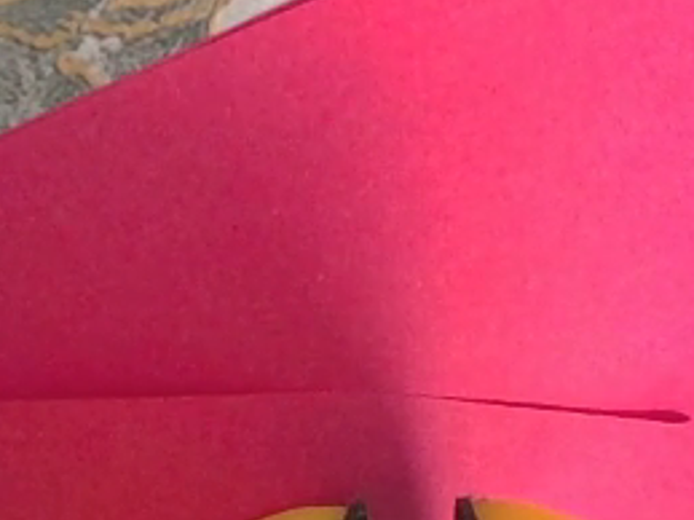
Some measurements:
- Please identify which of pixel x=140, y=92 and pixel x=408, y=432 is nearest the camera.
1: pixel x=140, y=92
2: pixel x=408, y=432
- 1
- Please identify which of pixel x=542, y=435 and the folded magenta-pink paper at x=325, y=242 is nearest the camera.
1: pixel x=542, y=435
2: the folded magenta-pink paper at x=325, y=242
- 2
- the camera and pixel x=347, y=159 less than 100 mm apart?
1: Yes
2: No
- 1
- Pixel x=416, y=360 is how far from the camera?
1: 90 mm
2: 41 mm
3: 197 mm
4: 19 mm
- 1
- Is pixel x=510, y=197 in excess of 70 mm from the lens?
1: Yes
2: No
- 1
